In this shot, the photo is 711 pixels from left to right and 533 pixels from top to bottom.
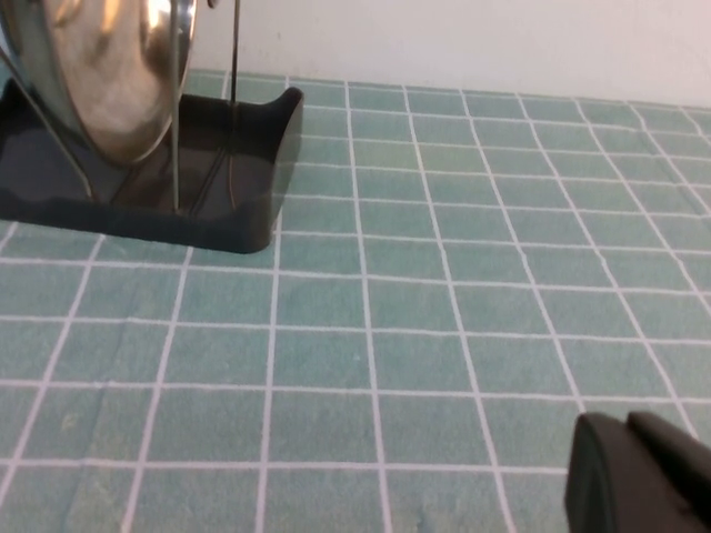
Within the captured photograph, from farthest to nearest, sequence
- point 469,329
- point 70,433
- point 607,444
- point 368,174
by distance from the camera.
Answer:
point 368,174, point 469,329, point 70,433, point 607,444

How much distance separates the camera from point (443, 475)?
0.290 meters

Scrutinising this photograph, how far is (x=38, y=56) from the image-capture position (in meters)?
0.295

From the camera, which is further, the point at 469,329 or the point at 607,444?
the point at 469,329

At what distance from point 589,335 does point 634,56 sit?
317 millimetres

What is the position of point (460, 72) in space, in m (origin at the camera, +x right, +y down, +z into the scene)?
(0.090, -0.176, 0.571)

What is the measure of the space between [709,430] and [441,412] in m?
0.131

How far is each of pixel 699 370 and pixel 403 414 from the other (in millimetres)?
165

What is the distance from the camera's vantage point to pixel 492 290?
0.387 m

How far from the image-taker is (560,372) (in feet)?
1.128

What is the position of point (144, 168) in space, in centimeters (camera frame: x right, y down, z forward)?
(-13.5, -7.3, 43.9)

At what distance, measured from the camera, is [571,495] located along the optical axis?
118 millimetres

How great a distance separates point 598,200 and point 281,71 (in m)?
0.274

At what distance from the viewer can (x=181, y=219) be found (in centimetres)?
37.3

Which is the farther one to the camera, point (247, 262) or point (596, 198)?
point (596, 198)

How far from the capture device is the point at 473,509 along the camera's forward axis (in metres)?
0.279

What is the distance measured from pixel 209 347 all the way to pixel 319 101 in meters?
0.276

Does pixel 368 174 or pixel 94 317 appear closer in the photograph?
pixel 94 317

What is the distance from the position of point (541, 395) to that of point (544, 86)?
1.133 ft

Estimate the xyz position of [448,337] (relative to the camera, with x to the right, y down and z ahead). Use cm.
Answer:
(5.0, 2.9, 35.4)

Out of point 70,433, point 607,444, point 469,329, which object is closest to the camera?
point 607,444

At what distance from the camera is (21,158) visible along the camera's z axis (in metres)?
0.426

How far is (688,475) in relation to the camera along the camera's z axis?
93 mm
